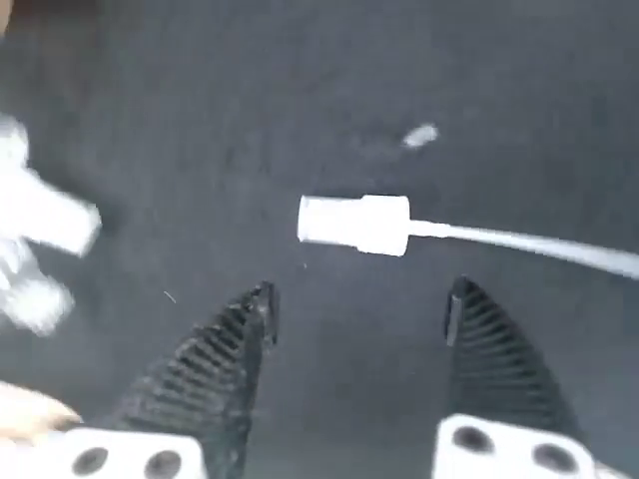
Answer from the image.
What's the camera depth reading for the surface at 423,96 in millimeters? Digits only.
=> 164
Estimate the real-world distance between the surface at 292,382 and the surface at 454,49. [millimeters] Digits only.
=> 161
Let me know the depth of the surface at 454,49. [millimeters] Digits only.
=> 158
I'd like the distance from the camera to the surface at 292,382. [millimeters] Digits only.
=> 219
How far into the scene is the surface at 215,253, counting from the camera in millimeters? Digits only.
=> 191
What's the z-distance of the surface at 177,302 from the camera in millimeters? Digits only.
=> 200
What distance is the surface at 336,167 from the camera at in millimeters? Digits only.
=> 175
How far does the surface at 477,40 lie from the point of view of this shot in millimeters? Digits only.
=> 157
